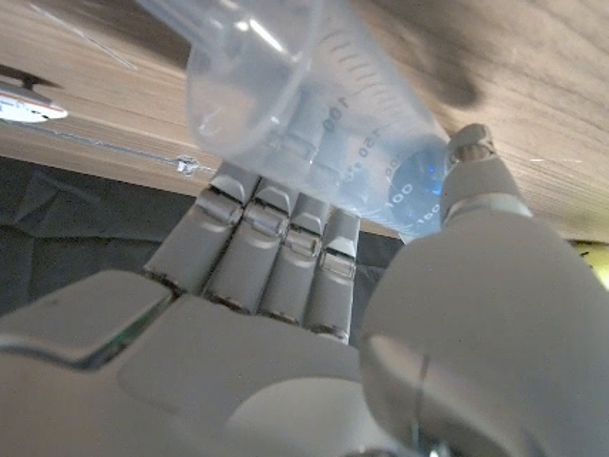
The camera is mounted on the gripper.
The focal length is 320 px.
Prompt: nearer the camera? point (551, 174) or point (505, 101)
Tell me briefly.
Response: Point (505, 101) is the nearer one.

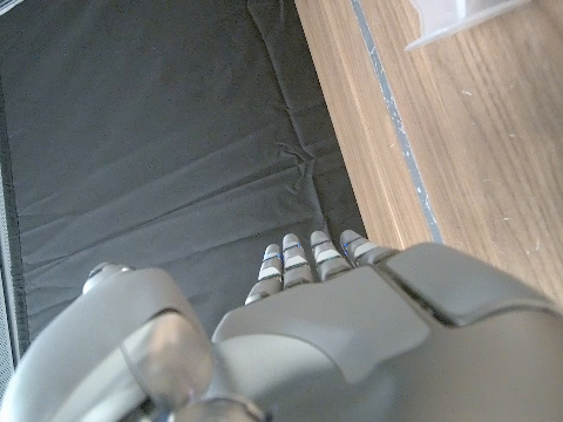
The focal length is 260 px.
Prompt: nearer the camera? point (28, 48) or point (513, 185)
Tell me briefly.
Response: Point (513, 185) is the nearer one.

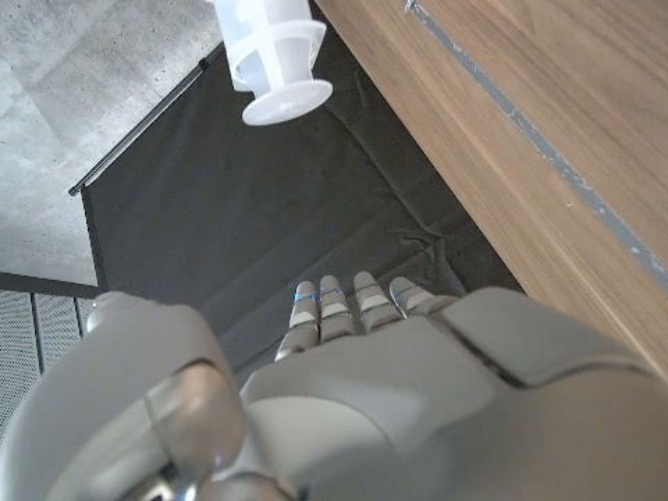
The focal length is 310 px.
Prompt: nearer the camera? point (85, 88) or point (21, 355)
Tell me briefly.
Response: Point (85, 88) is the nearer one.

